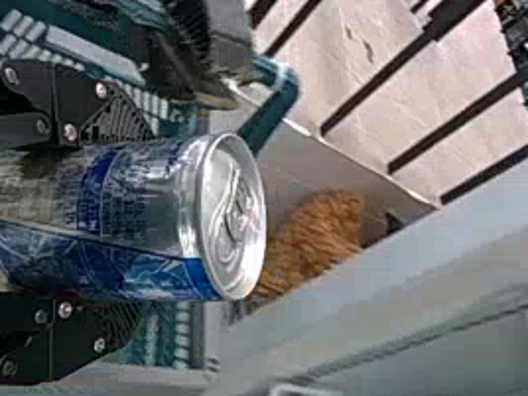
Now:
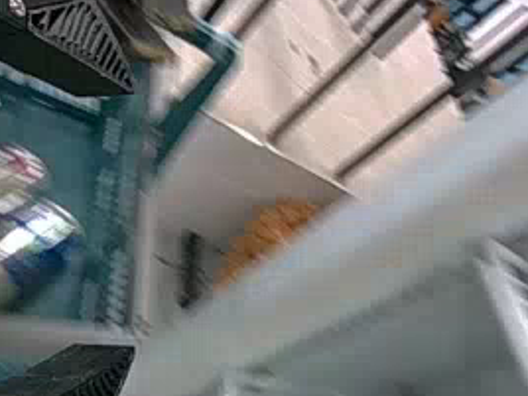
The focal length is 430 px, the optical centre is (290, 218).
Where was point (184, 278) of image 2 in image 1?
hidden
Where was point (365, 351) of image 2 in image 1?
[411, 370]
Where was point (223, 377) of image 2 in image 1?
[269, 383]
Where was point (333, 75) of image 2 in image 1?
[389, 65]
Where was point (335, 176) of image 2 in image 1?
[388, 170]
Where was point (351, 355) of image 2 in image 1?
[396, 372]
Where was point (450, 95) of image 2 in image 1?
[515, 84]
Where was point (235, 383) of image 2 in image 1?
[278, 392]
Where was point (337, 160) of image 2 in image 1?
[390, 153]
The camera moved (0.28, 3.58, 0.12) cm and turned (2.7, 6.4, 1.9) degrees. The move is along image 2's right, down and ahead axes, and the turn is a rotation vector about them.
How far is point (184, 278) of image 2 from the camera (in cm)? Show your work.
In image 1: hidden, so can't triangulate
Depth by eye ≈ 143.7 cm
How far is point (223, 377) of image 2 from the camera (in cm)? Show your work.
In image 1: (269, 383)
Lens distortion: small
With the camera's turn undone = (269, 383) rotated by (-2.7, -6.4, -1.9) degrees = (226, 410)
Shift in y = 410 - 377 = 33 px
Pixels from centre = 410 - 218 = 192 px
Depth = (focal length * move down - pixels from centre * move ahead) / shift = (430 * 3.58 - 192 * 0.12) / 33 = (1539.4 - 23.04) / 33 = 1516.36 / 33 = 46.0 cm
